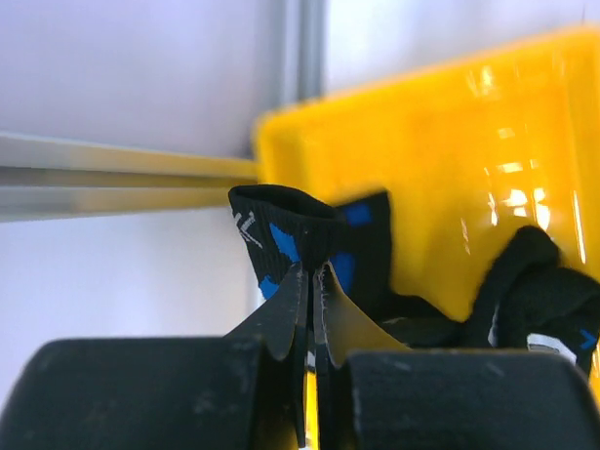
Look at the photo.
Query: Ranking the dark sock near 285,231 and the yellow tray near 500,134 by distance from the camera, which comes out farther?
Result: the yellow tray
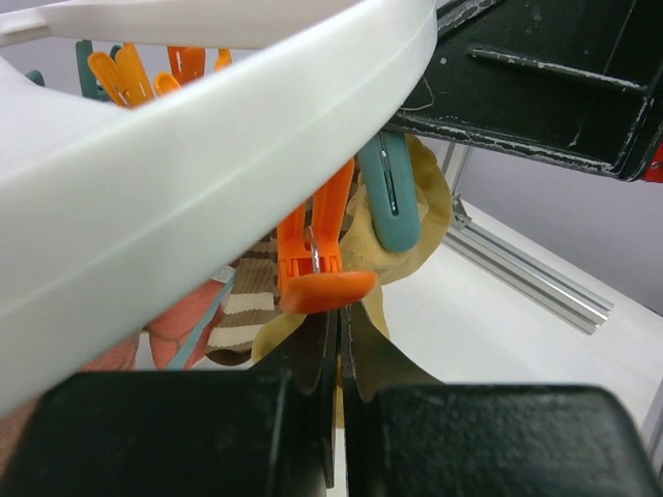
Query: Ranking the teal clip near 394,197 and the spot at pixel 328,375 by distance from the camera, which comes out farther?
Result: the teal clip near 394,197
